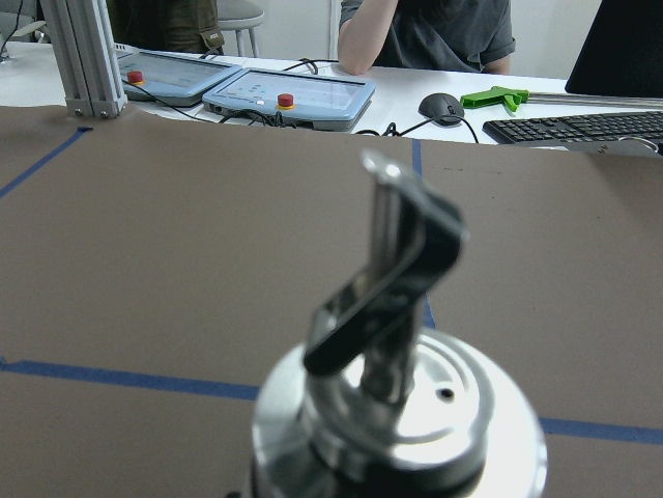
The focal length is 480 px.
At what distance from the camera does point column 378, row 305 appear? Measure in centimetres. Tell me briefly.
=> Estimated at 15.8 centimetres.
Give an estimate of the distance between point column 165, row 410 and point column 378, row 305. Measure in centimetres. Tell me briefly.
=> About 17.5 centimetres apart.
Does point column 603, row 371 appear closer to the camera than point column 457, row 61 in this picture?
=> yep
